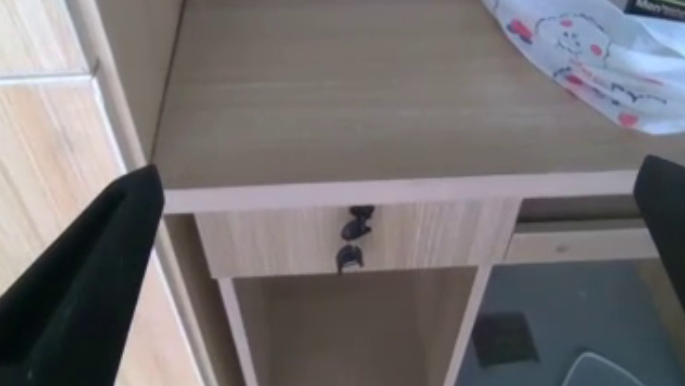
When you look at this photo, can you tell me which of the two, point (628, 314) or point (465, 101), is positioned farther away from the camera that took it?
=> Point (628, 314)
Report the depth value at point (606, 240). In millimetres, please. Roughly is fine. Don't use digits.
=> Five hundred eighty-eight millimetres
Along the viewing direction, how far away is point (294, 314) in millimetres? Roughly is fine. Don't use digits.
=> One thousand twenty-four millimetres
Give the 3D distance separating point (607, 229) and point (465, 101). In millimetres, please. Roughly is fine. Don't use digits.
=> One hundred eighty-six millimetres
